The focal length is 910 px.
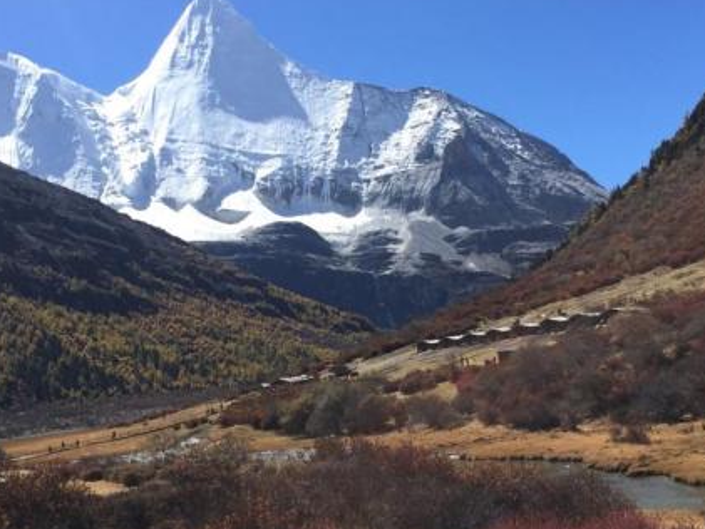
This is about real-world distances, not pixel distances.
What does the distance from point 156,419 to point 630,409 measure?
4714 centimetres

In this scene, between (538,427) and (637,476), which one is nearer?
(637,476)

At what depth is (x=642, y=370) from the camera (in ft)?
106

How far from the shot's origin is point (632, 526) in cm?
1298

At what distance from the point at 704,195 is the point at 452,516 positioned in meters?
49.9

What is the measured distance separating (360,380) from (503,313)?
48.0ft

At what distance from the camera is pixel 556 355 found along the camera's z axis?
3648cm

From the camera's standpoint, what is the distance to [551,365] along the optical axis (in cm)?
3622

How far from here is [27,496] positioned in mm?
16127

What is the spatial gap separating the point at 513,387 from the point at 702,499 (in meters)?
17.7

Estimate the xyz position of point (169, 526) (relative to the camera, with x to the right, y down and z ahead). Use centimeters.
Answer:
(-325, 469, 1622)

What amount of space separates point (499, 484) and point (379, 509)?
267cm

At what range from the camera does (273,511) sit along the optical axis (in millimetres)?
15187

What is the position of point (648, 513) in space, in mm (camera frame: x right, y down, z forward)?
(5777, 4848, 17031)

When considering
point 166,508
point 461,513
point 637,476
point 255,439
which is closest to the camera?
point 461,513

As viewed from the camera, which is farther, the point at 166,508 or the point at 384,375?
the point at 384,375

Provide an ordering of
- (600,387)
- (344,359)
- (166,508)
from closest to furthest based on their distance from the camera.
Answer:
(166,508) → (600,387) → (344,359)

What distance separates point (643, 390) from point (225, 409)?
103 ft

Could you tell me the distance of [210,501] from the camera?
56.6 feet

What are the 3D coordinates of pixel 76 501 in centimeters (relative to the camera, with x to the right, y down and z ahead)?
(-506, 438, 1689)

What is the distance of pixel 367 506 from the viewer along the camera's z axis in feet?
48.5

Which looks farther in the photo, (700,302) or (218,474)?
(700,302)

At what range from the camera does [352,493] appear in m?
16.1
